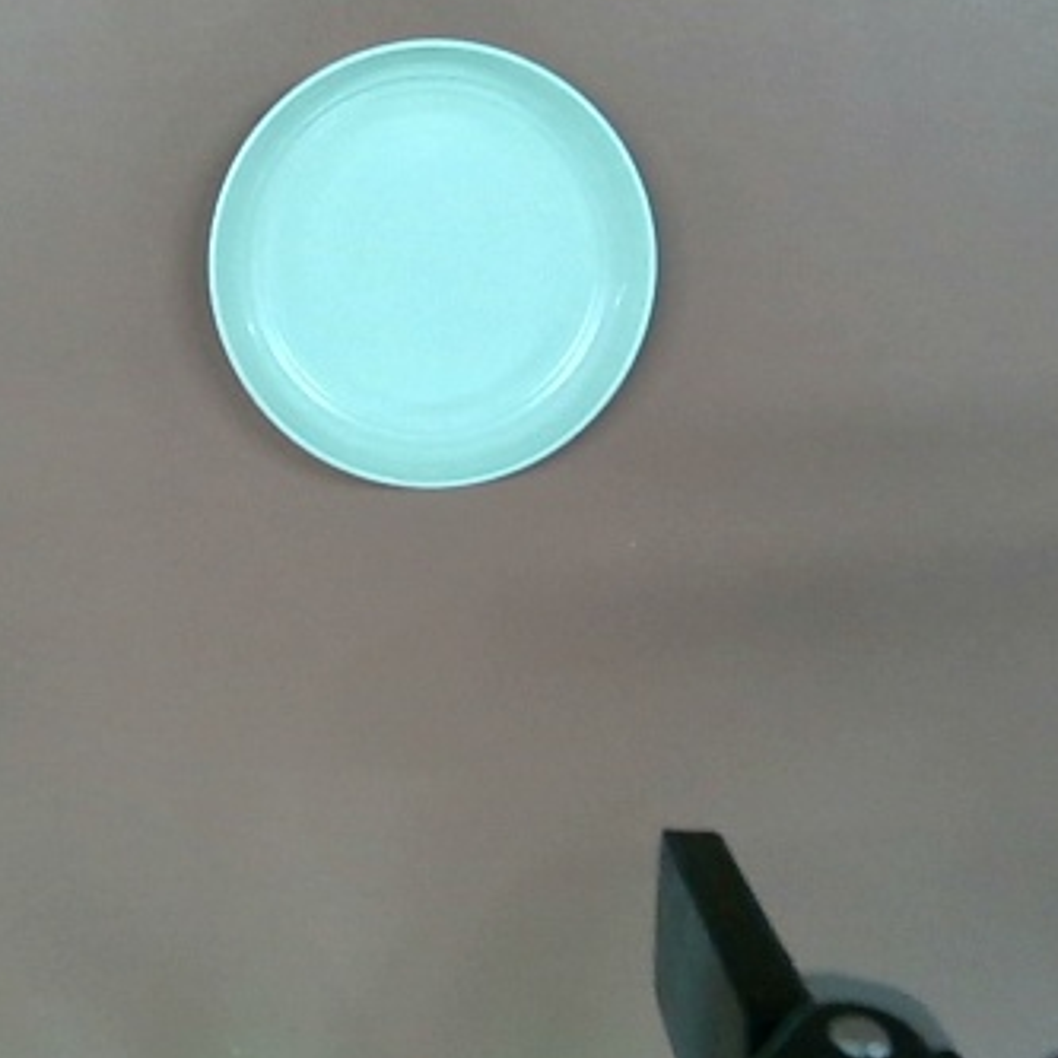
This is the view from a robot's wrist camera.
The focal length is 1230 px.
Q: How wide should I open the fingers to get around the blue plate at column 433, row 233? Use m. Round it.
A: The blue plate at column 433, row 233: about 0.20 meters.
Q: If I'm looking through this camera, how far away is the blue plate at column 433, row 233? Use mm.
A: Maybe 558 millimeters.
